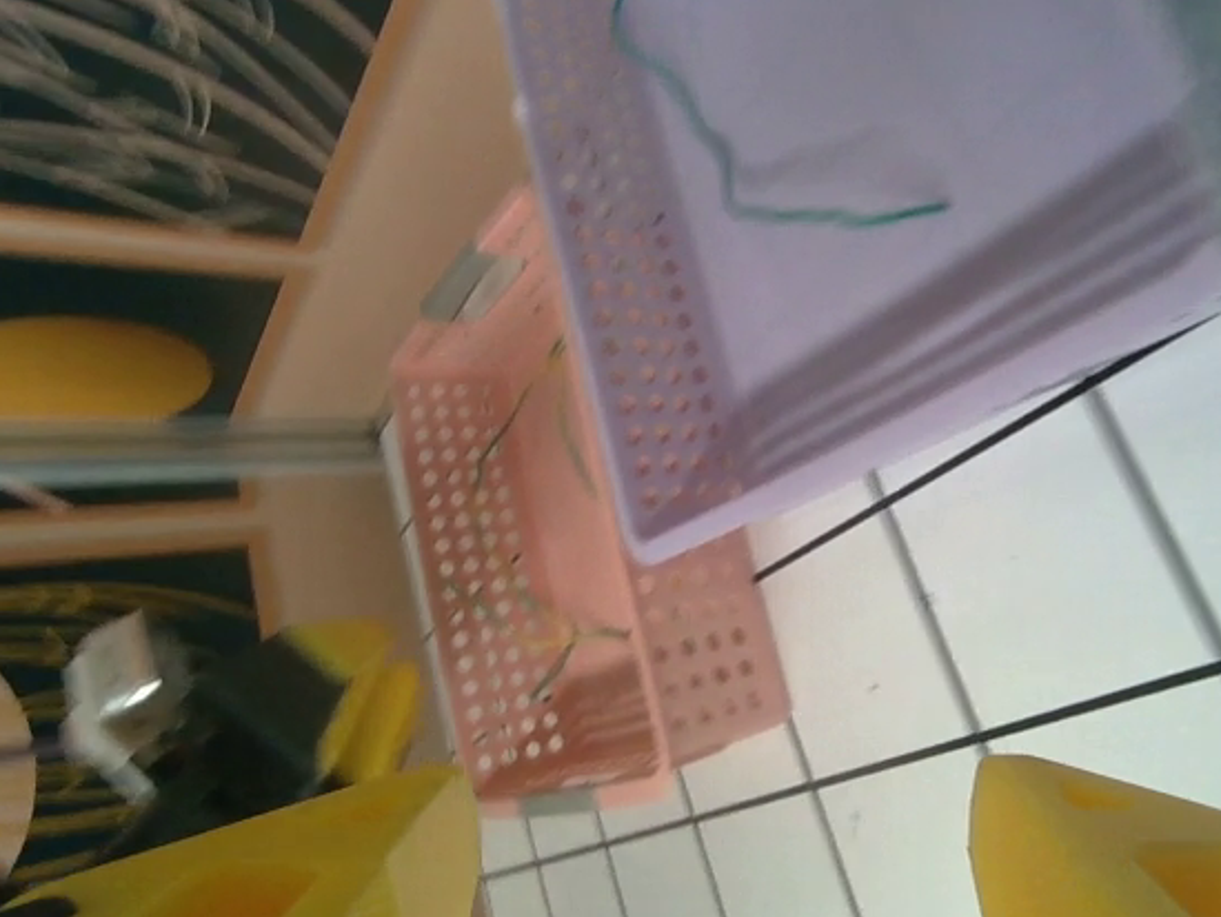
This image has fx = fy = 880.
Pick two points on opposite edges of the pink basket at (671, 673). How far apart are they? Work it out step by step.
Physical size ≈ 29.5 cm
Edge pixels: (486, 236), (645, 800)
Size in pixels = √((645 − 486)² + (800 − 236)²) = 586 px
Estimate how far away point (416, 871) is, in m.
0.077
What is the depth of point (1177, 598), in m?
0.281
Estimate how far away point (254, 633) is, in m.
0.757
